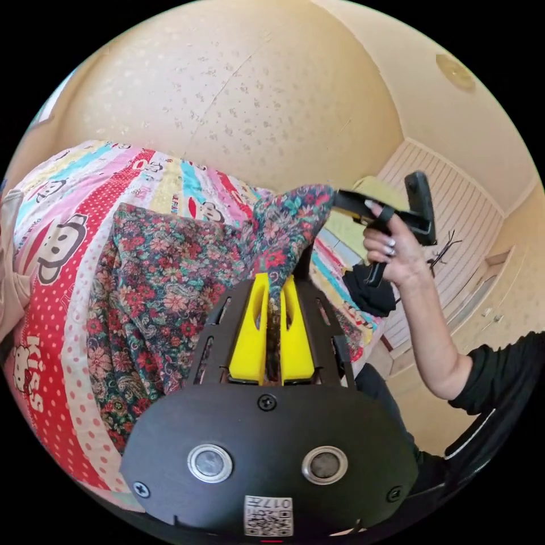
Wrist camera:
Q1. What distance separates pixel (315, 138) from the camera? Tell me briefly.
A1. The depth is 112 cm.

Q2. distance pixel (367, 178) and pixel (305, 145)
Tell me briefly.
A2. Roughly 105 cm.

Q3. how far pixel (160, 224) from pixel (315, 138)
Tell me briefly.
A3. My estimate is 160 cm.

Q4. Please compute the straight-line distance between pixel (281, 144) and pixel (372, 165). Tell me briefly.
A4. They're about 135 cm apart.

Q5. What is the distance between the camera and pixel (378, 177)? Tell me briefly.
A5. 171 cm or so.

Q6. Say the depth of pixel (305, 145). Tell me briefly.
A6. Around 115 cm.

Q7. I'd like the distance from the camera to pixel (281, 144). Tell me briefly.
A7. It's about 109 cm away.

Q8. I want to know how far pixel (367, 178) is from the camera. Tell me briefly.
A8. It's 165 cm away.

